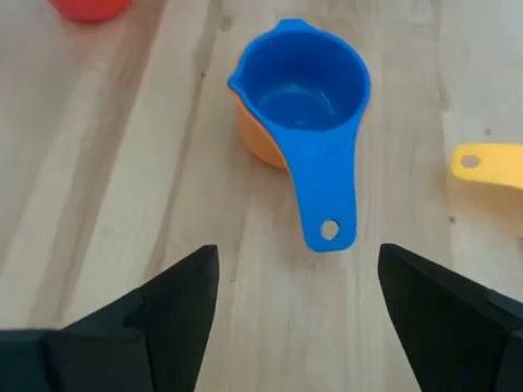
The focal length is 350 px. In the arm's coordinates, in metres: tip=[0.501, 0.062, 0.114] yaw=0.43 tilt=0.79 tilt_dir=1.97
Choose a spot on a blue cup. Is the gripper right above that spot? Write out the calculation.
Blue cup: at (299, 83)
Spot straight below the gripper: (274, 306)
Offset right in the image: about 0.018 m
Offset up in the image: about 0.150 m
Image right, in the arm's axes = (cos(yaw), sin(yaw)) = (cos(0.43), sin(0.43)) = (0.909, 0.417)
Image up, in the arm's axes = (-sin(yaw), cos(yaw)) = (-0.417, 0.909)
Move = offset right * image right + offset up * image up = 0.018 * (0.909, 0.417) + 0.150 * (-0.417, 0.909) = (-0.046, 0.144) m
Goal = tip + move = (0.501, 0.062) + (-0.046, 0.144) = (0.455, 0.206) m
Distance to move = sqrt((-0.046)^2 + 0.144^2) = 0.151 m
Lined up (within 0.02 m)? 0.151 >= 0.02, so no
